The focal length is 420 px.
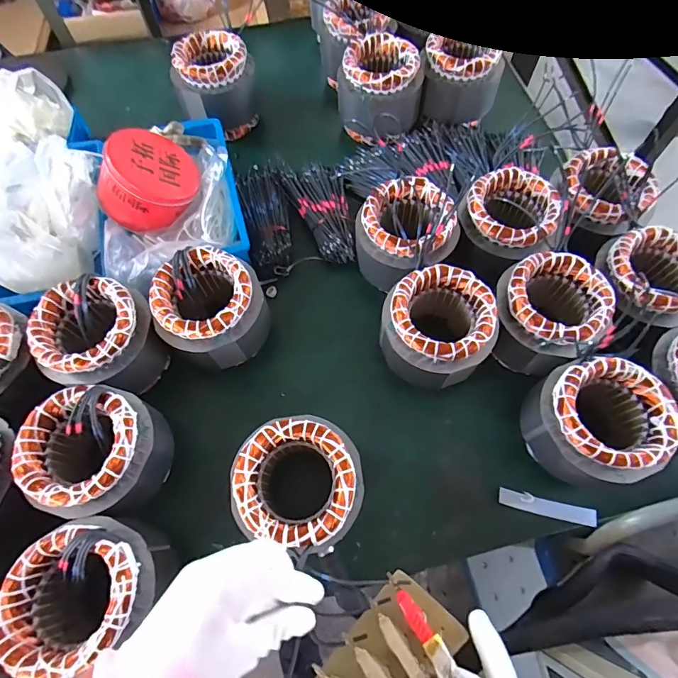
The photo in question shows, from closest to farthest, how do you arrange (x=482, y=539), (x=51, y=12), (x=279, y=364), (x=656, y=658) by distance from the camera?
(x=656, y=658) < (x=482, y=539) < (x=279, y=364) < (x=51, y=12)

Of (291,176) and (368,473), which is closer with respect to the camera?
(368,473)

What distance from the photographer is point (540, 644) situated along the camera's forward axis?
0.471m

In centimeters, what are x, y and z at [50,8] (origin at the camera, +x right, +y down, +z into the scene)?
(-72.1, -82.5, 103.9)

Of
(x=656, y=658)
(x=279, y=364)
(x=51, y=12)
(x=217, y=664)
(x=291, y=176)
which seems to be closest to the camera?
(x=217, y=664)

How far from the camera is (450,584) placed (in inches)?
46.38

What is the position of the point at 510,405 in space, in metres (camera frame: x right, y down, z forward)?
(0.247, 0.096, 0.601)

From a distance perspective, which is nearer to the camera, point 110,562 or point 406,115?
point 110,562

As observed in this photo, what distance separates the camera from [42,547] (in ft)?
1.399

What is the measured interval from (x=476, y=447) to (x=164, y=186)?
1.950 feet

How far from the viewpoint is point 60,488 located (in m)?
0.446

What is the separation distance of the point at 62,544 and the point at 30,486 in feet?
0.250

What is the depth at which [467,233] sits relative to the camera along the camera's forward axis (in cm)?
61.8

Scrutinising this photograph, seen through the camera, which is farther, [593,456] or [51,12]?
[51,12]

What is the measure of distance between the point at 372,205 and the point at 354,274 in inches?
5.31

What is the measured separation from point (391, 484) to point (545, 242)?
16.15 inches

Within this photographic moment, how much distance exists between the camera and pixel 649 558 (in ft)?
1.889

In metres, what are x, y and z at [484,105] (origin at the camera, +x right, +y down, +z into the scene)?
(0.279, -0.449, 0.799)

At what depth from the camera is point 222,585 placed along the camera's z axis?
0.288 metres

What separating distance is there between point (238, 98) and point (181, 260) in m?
0.408

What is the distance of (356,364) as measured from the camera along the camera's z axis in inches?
24.90

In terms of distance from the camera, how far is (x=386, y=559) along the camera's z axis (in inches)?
21.07

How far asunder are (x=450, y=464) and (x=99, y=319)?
1.710 ft
